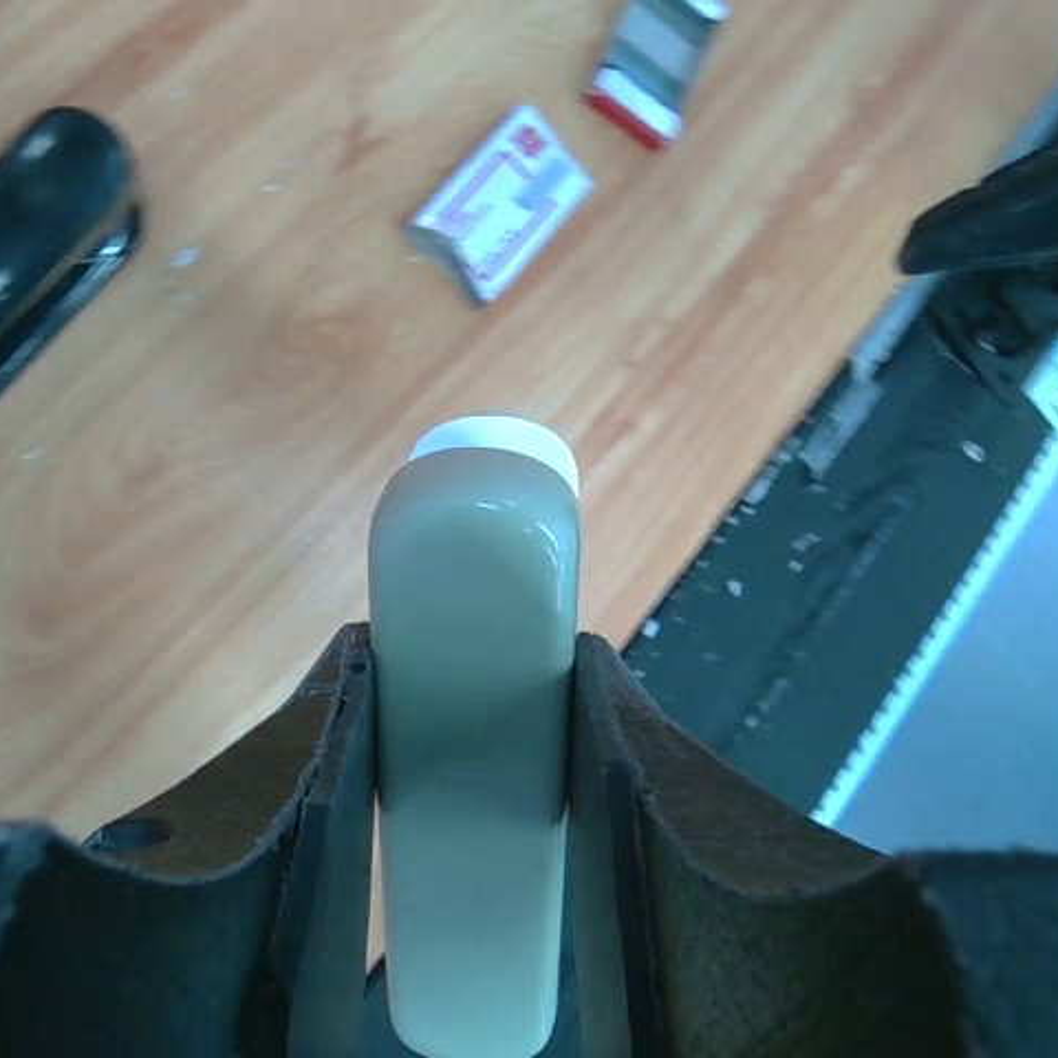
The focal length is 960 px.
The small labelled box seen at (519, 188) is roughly 4.0 cm across.
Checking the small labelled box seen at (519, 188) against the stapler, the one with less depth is the stapler.
